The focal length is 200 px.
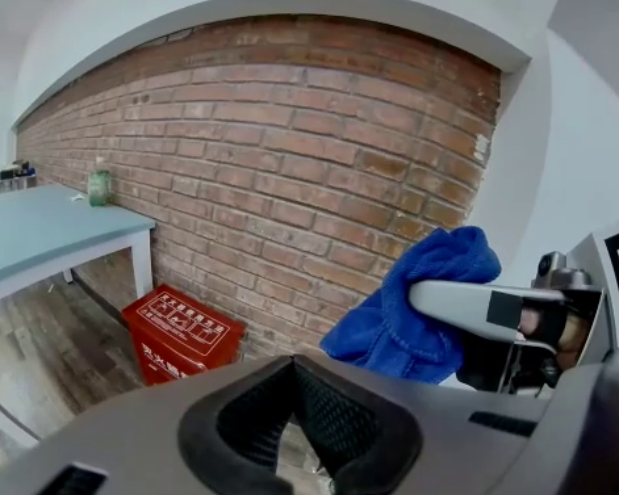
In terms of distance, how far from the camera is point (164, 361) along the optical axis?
1.516 feet

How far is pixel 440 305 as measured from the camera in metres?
0.11

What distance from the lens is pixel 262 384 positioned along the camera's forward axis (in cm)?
7.1

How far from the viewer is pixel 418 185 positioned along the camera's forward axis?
0.44 meters

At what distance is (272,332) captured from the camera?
632 millimetres

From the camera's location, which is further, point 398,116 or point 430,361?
point 398,116

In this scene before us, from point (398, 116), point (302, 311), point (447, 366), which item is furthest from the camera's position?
point (302, 311)

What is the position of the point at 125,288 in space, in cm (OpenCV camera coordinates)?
(-93.2, 19.5, 76.1)

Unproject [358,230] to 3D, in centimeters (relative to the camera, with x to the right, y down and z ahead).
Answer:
(12.2, -4.3, 49.4)

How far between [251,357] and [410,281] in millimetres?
752

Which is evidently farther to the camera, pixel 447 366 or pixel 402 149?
pixel 402 149

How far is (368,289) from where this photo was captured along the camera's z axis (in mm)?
527

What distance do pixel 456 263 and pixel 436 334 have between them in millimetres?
50

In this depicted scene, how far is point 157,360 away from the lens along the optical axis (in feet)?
1.56

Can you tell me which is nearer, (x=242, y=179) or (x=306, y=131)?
(x=306, y=131)

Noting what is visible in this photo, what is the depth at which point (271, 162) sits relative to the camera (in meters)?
0.49

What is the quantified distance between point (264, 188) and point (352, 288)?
0.36 m

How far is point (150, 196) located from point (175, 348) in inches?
21.30

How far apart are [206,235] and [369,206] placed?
487 millimetres

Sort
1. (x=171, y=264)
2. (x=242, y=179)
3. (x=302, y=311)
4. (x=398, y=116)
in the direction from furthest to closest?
(x=171, y=264) → (x=302, y=311) → (x=242, y=179) → (x=398, y=116)

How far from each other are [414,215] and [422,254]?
0.39 metres

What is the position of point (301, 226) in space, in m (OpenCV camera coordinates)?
(-0.020, -0.056, 0.520)

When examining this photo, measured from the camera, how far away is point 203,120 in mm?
490
